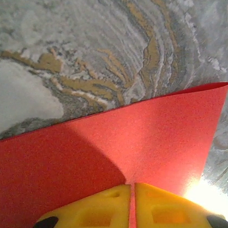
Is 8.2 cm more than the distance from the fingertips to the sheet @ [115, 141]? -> Yes.
